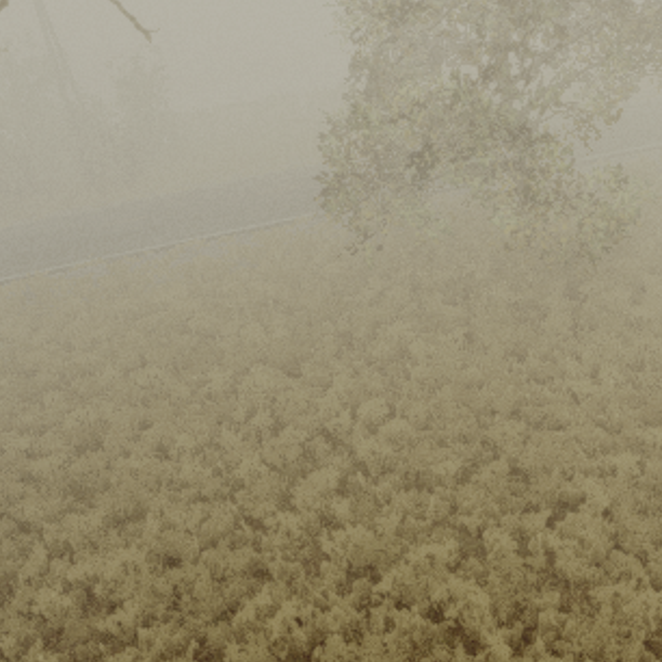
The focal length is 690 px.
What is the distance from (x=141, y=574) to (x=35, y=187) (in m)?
31.0

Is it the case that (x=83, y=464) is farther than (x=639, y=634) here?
Yes

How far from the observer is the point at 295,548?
9990mm

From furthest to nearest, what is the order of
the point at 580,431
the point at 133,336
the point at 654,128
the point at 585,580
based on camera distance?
1. the point at 654,128
2. the point at 133,336
3. the point at 580,431
4. the point at 585,580

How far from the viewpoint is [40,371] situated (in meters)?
15.7

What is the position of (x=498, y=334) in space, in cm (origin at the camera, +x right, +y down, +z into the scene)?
(332, 3, 1350)

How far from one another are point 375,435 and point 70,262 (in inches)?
610

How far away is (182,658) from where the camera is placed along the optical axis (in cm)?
895

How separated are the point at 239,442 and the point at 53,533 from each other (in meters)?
3.17

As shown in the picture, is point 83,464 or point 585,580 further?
point 83,464

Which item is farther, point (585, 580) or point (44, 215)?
point (44, 215)

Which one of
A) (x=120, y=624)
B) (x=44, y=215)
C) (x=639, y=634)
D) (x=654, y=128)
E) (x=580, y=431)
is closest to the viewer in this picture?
(x=639, y=634)

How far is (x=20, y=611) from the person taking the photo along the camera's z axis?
9.85 metres

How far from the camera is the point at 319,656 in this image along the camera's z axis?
8302mm

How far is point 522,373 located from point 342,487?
4.13 m

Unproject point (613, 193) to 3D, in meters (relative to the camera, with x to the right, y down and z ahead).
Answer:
(6.01, -2.94, 14.23)

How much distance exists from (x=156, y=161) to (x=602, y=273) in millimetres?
27429

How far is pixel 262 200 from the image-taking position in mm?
25678

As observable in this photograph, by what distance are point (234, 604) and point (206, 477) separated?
103 inches

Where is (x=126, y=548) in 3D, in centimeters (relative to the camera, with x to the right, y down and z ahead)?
(-297, 314, 1054)

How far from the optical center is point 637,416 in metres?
10.9

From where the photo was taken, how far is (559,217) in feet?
46.1
